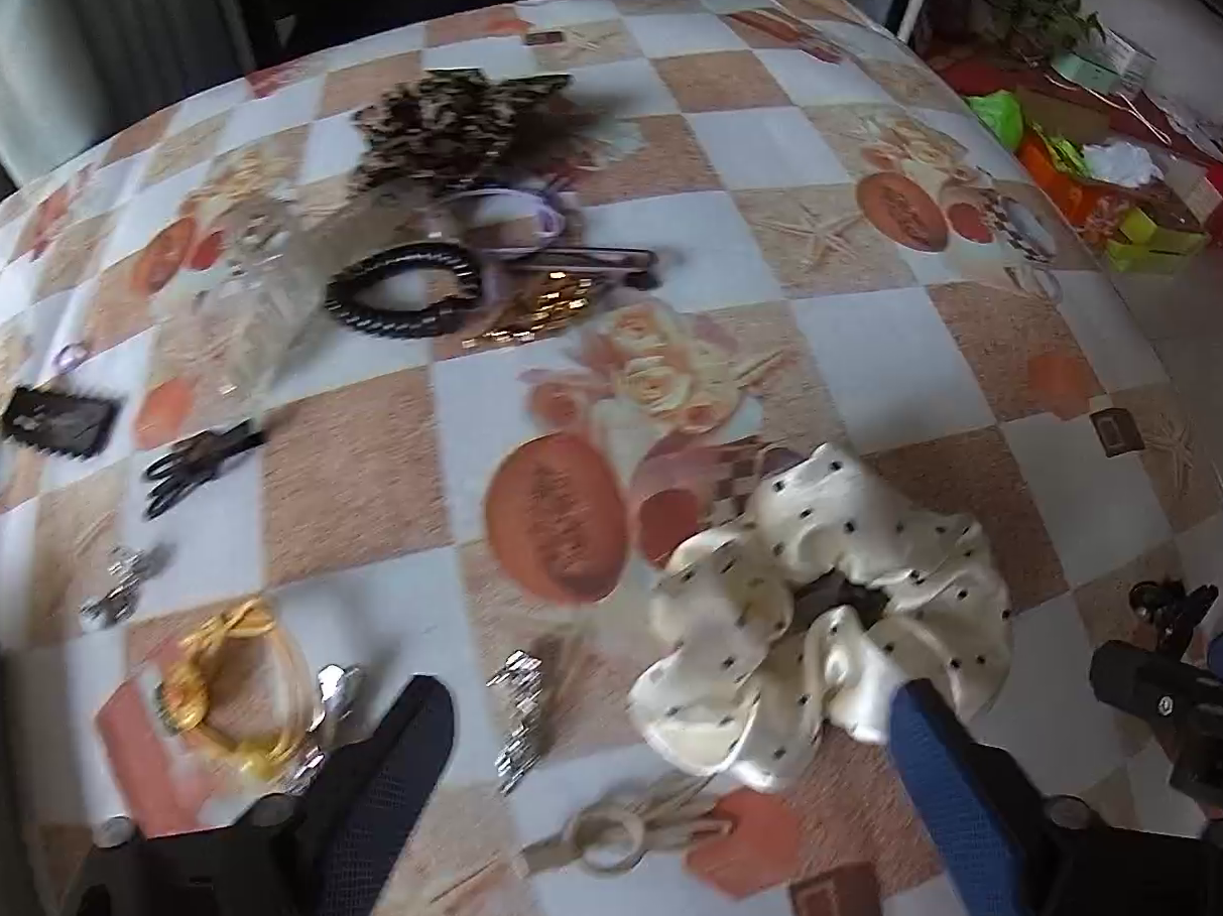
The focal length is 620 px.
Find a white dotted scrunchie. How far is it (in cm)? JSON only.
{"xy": [744, 691], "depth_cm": 13.7}
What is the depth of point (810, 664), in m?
0.14
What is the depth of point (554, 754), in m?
0.15
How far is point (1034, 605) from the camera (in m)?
0.18
